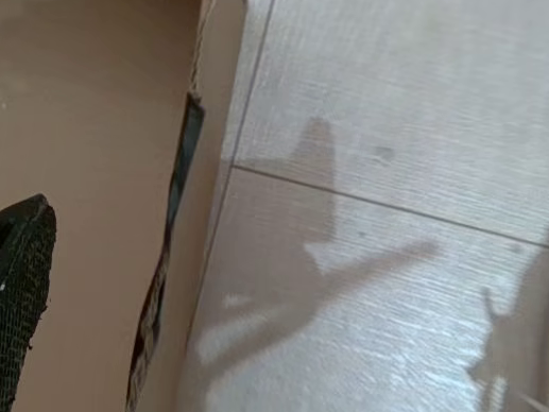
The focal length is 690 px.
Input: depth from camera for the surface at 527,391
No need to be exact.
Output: Estimated at 298 mm.
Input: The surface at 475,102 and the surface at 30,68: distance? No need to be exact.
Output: About 193 mm apart.
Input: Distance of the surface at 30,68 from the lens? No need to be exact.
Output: Its depth is about 299 mm.
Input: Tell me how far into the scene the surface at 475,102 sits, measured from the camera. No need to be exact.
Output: That's 298 mm.
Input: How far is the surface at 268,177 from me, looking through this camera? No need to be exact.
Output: The surface at 268,177 sits about 301 mm away.
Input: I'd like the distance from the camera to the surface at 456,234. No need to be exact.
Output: The depth is 299 mm.
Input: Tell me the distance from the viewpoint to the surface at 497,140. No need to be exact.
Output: I'd say 298 mm.
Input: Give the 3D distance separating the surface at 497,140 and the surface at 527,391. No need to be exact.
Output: Approximately 110 mm.
